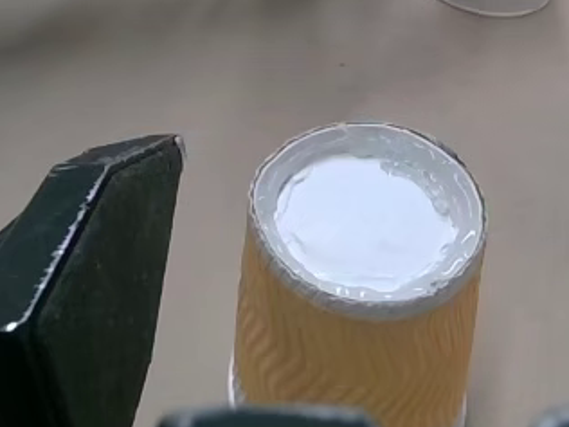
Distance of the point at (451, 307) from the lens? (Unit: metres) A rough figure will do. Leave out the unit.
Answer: 0.16
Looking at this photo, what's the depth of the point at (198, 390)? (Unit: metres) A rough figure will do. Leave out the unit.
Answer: 0.22
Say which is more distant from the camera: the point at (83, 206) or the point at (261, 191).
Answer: point at (261, 191)
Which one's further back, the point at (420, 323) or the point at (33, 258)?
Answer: point at (420, 323)
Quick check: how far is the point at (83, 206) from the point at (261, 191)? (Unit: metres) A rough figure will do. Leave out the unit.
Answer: 0.10
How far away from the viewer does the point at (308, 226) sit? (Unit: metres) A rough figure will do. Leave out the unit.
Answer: 0.16
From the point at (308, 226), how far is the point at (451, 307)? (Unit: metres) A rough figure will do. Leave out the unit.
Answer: 0.04
